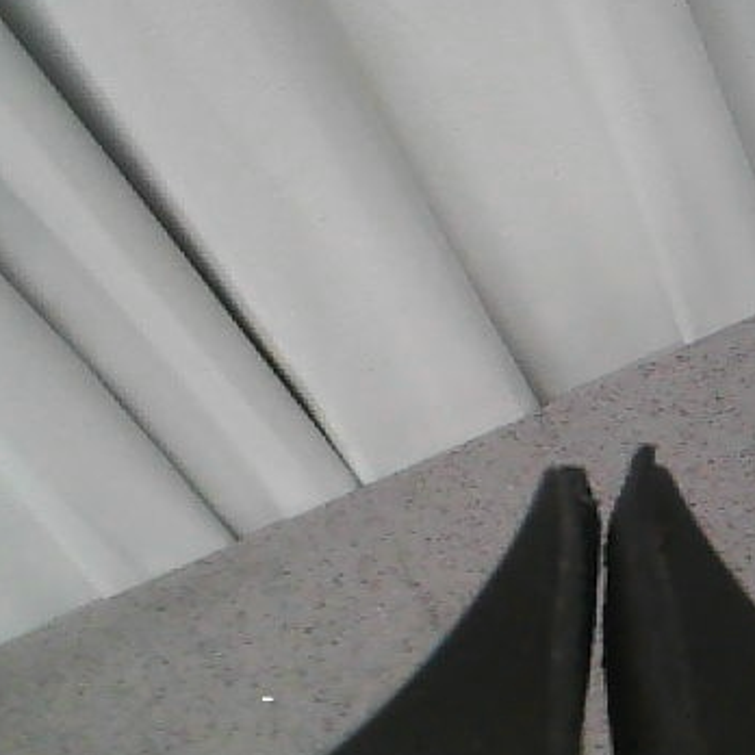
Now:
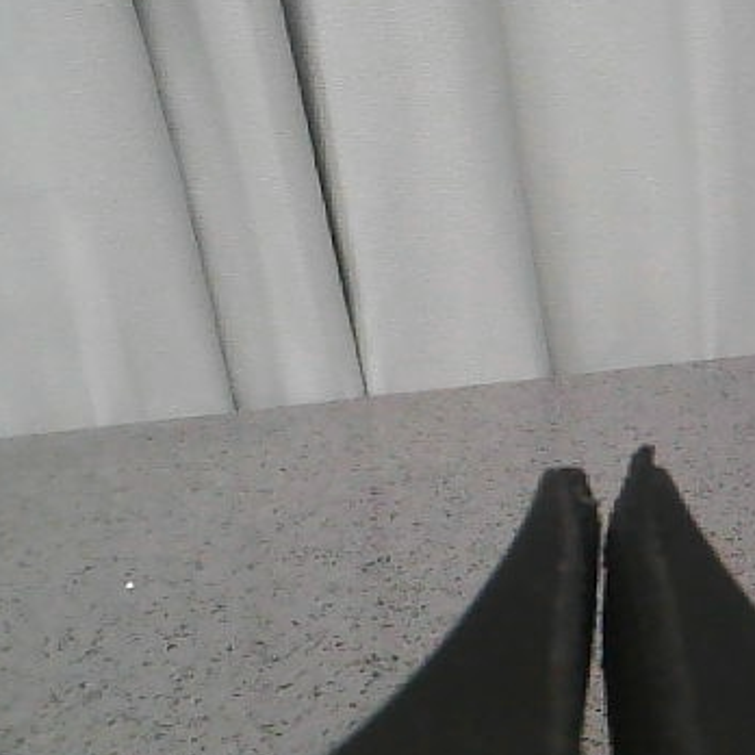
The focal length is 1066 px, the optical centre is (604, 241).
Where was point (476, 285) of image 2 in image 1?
[430, 353]
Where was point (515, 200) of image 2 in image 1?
[442, 258]
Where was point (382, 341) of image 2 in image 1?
[354, 433]
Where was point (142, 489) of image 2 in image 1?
[175, 685]
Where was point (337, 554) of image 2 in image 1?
hidden
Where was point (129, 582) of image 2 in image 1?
out of view
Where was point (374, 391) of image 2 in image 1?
[366, 479]
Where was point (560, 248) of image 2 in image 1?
[503, 274]
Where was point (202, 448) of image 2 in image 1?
[216, 603]
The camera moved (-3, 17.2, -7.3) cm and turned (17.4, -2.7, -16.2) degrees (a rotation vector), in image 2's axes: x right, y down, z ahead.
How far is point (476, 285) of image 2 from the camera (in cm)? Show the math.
Match in image 1: (430, 353)
Lens distortion: small
Without the rotation = (430, 353) rotated by (-17.4, 2.7, 16.2) degrees = (396, 643)
Shift in y = 643 - 285 = 358 px
Pixels from centre = 643 - 241 = 402 px
Depth = (focal length * move down - pixels from centre * move ahead) / shift = (1066 * 17.2 - 402 * (-7.3)) / 358 = (18335.2 - (-2934.6)) / 358 = 21269.8 / 358 = 59.4 cm
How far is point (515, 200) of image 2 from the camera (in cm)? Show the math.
Match in image 1: (442, 258)
Lens distortion: small
Without the rotation = (442, 258) rotated by (-17.4, 2.7, 16.2) degrees = (441, 546)
Shift in y = 546 - 200 = 346 px
Pixels from centre = 546 - 241 = 305 px
Depth = (focal length * move down - pixels from centre * move ahead) / shift = (1066 * 17.2 - 305 * (-7.3)) / 346 = (18335.2 - (-2226.5)) / 346 = 20561.7 / 346 = 59.4 cm
